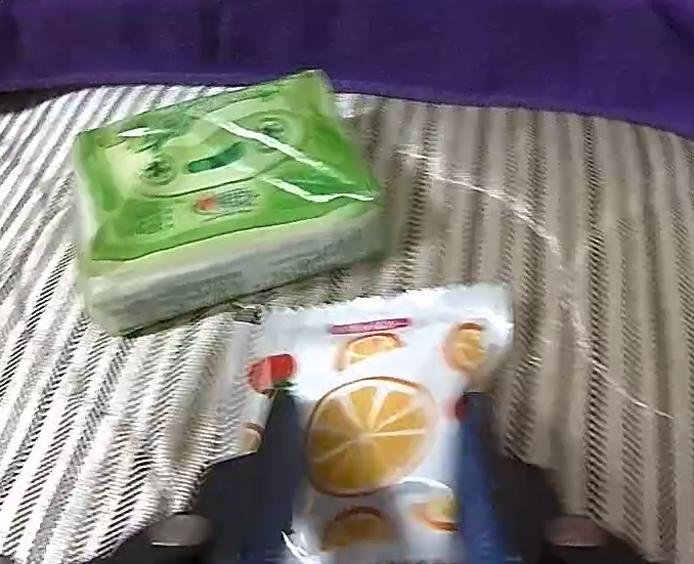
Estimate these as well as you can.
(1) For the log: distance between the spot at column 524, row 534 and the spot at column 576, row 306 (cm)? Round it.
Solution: Approximately 7 centimeters.
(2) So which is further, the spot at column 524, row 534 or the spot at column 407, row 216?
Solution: The spot at column 407, row 216.
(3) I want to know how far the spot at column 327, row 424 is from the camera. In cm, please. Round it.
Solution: Approximately 12 centimeters.
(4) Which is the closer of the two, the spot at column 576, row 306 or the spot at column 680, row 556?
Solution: The spot at column 680, row 556.
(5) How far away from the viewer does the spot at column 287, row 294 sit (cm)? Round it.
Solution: Approximately 15 centimeters.
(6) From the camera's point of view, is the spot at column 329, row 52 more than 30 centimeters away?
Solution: Nope.
